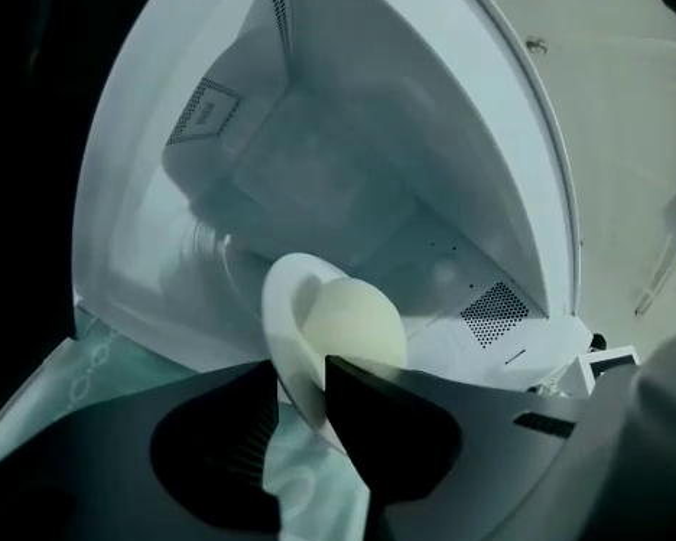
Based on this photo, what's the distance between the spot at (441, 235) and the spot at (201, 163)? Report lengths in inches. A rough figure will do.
around 13 inches
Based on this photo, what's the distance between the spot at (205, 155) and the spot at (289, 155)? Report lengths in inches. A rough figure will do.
around 5 inches
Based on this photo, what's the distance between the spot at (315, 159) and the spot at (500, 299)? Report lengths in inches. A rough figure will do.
around 11 inches
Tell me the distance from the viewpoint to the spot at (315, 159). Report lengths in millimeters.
around 298 millimeters
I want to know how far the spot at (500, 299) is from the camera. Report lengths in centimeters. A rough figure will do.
around 20 centimeters
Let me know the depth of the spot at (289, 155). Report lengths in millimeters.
around 287 millimeters
